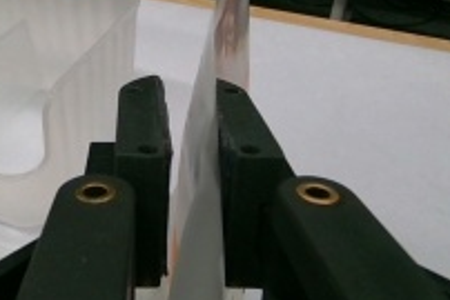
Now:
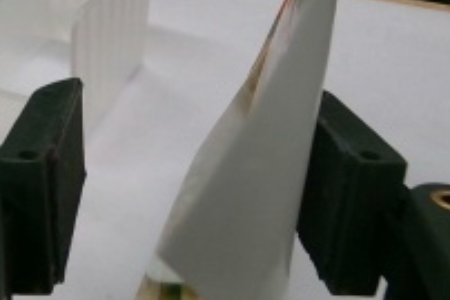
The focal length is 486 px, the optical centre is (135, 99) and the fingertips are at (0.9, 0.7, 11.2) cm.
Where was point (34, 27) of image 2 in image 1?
[22, 77]
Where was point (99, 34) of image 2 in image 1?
[76, 102]
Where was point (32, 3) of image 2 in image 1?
[19, 53]
